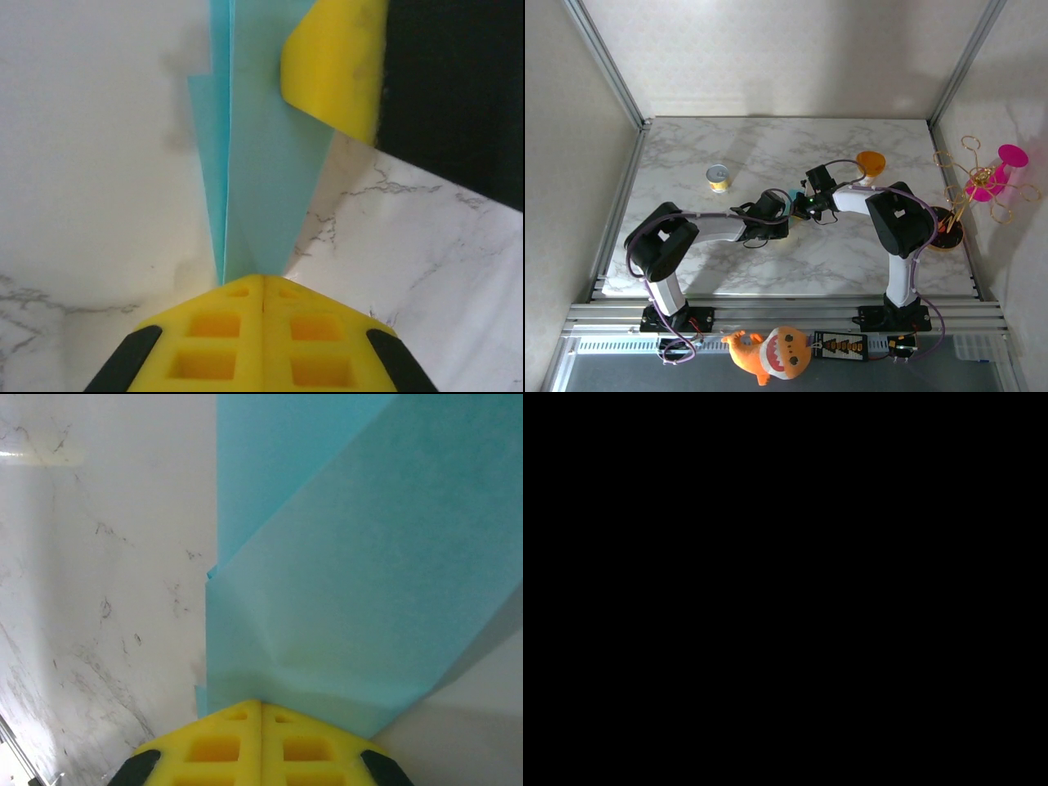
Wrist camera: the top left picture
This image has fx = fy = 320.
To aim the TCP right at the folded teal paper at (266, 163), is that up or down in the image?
Up
